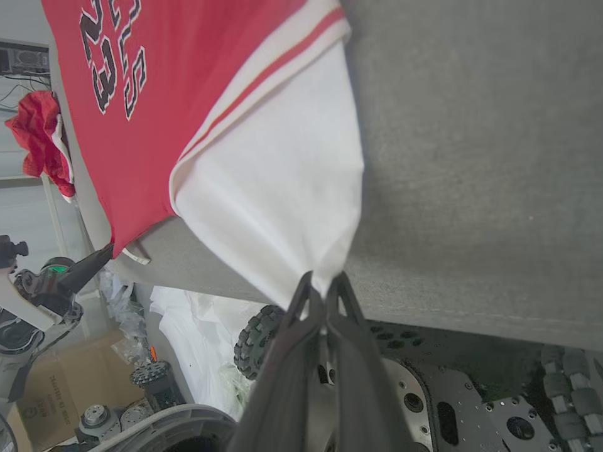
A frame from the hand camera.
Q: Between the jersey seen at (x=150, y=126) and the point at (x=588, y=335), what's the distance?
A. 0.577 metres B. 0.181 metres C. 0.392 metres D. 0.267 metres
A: D. 0.267 metres
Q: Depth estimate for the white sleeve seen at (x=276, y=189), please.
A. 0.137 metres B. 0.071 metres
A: A. 0.137 metres
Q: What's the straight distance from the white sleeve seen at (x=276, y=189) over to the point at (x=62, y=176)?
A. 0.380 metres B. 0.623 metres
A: B. 0.623 metres
